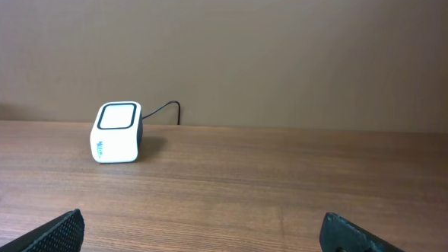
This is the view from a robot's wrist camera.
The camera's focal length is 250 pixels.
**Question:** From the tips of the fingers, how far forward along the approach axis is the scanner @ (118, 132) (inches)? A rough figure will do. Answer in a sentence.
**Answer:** The forward distance from the fingertips along the tool axis to the scanner @ (118, 132) is 14 inches.

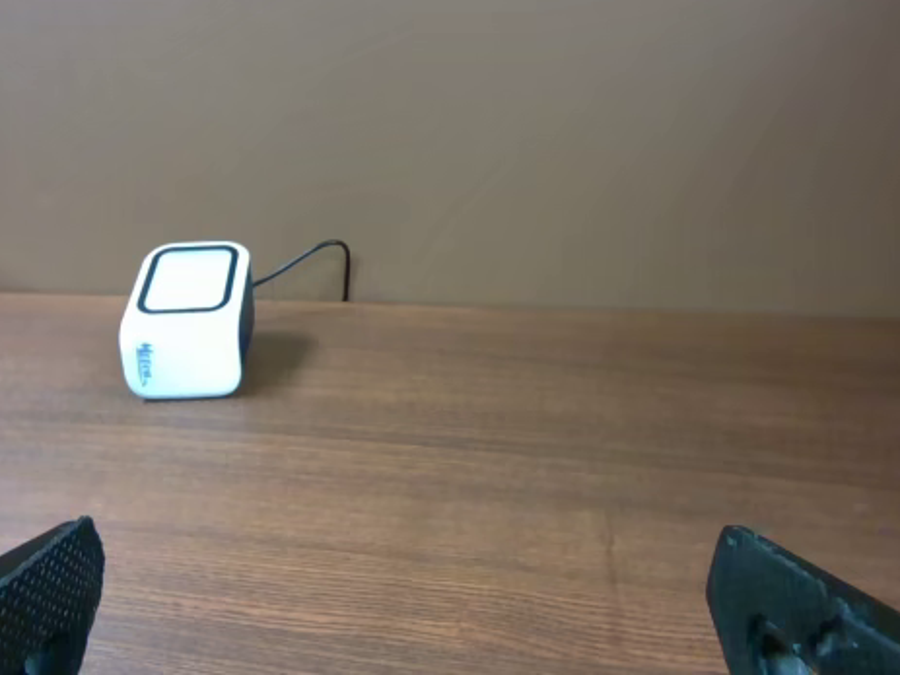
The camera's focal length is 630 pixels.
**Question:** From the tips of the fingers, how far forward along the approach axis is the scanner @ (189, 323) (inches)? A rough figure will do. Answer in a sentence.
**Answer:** The forward distance from the fingertips along the tool axis to the scanner @ (189, 323) is 14 inches.

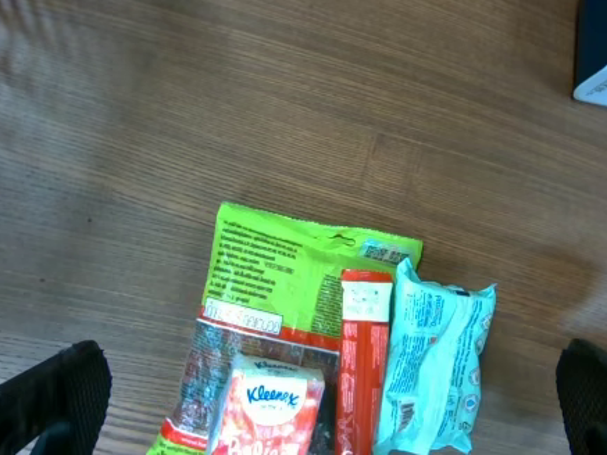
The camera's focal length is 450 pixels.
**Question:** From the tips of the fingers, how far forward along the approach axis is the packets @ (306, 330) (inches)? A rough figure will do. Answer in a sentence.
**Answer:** The forward distance from the fingertips along the tool axis to the packets @ (306, 330) is 6 inches.

